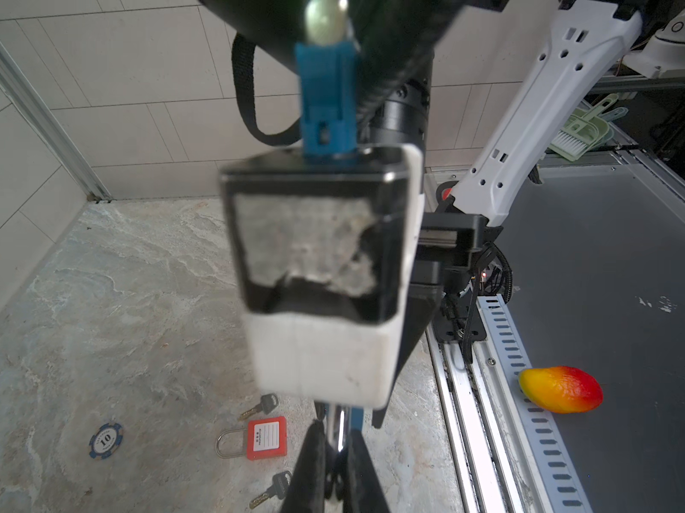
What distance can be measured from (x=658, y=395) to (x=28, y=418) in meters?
0.832

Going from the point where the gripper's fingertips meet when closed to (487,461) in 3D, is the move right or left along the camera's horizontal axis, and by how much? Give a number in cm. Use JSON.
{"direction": "right", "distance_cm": 17.5}

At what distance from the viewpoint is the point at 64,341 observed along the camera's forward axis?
1.417 feet

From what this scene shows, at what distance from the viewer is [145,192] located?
713 mm

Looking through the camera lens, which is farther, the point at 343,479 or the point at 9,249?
the point at 9,249

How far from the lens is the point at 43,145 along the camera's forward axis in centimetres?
58.0

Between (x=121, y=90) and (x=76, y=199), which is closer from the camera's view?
(x=121, y=90)

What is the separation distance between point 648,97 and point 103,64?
1.382 m

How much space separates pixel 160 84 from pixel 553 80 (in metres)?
0.628

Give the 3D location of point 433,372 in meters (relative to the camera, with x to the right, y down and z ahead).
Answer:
(0.125, 0.153, 0.400)

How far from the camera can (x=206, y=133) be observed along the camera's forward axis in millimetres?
621

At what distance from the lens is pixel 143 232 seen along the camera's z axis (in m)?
0.584

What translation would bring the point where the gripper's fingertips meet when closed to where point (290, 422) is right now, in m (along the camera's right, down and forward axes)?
(-0.062, 0.146, 0.269)

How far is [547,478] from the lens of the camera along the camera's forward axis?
32.2 cm

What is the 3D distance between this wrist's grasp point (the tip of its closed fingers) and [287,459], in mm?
306

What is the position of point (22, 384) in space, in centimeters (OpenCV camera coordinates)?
(-47.4, 17.6, 38.9)

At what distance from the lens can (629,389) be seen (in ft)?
1.253

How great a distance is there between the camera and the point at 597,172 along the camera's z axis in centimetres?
67.1

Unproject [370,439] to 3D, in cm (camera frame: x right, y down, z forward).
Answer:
(3.4, 21.4, 34.9)

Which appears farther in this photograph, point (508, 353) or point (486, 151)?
point (508, 353)

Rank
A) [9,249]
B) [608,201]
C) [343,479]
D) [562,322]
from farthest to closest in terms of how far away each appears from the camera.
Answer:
[608,201], [9,249], [562,322], [343,479]

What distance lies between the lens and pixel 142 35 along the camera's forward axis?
19.65 inches

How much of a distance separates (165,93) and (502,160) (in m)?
0.607

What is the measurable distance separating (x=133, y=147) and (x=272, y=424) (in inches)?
25.24

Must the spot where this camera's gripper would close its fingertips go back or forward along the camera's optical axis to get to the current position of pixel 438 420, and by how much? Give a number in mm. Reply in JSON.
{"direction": "forward", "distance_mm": 272}

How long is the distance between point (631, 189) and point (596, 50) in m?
0.509

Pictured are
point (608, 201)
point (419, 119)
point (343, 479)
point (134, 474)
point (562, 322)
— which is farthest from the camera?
point (608, 201)
